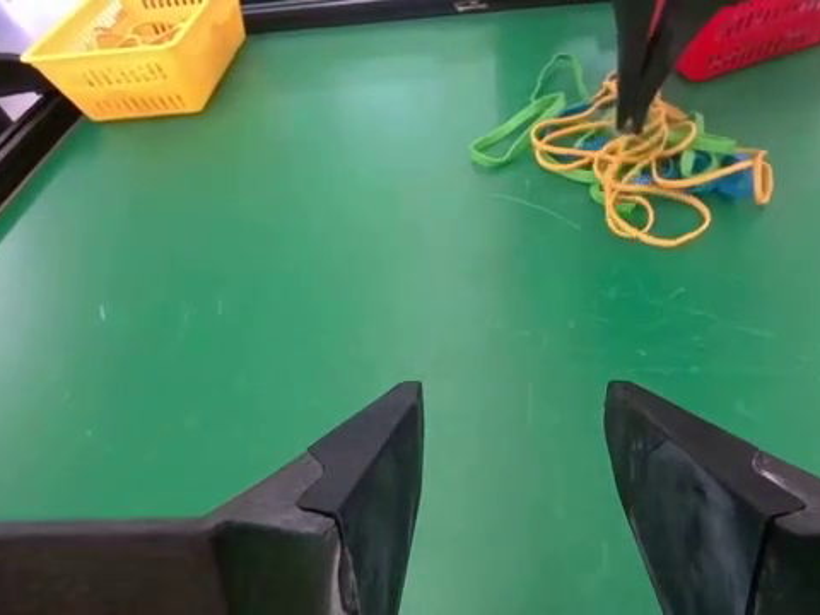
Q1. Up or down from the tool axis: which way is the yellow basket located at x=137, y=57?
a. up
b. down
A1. a

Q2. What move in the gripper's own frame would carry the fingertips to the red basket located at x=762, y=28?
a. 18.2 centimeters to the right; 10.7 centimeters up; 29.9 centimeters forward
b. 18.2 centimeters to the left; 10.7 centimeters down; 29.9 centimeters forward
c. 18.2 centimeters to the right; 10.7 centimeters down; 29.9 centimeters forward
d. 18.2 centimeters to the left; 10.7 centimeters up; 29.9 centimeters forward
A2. a

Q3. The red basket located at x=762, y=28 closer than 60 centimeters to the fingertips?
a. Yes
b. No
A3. a

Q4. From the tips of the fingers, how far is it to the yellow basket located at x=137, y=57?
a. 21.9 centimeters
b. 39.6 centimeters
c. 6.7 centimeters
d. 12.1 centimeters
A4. b

